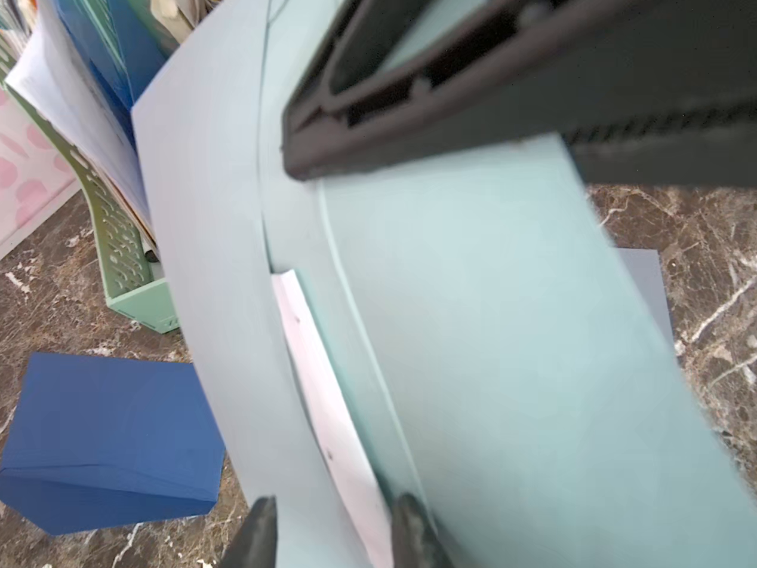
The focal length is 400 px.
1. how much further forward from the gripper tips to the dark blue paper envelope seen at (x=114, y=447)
about 8.3 inches
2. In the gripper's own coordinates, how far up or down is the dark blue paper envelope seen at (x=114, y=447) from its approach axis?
8.0 inches down
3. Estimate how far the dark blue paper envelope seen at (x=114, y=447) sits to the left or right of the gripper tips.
8.1 inches to the left
